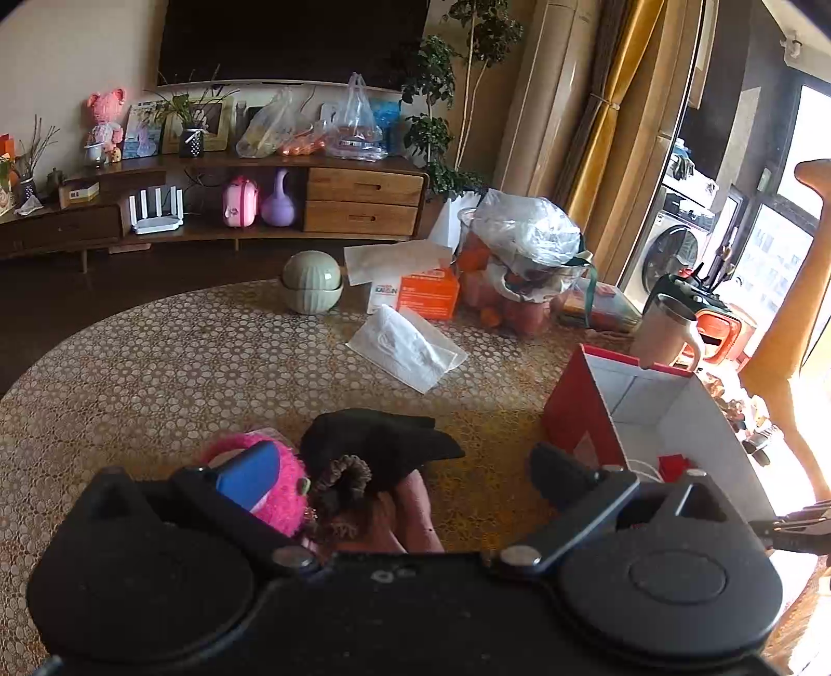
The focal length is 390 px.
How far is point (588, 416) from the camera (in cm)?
33.7
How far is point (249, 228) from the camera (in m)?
1.49
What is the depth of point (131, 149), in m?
1.24
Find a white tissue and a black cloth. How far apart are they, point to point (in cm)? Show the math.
White tissue: at (405, 346), depth ≈ 49.4 cm
Black cloth: at (393, 444), depth ≈ 31.5 cm
Offset across the image ≈ 8.5 cm
Depth offset = 49.4 - 31.5 = 17.9 cm
Distance = √(offset across the image² + depth offset²) = √(8.5² + 17.9²) = 19.8 cm
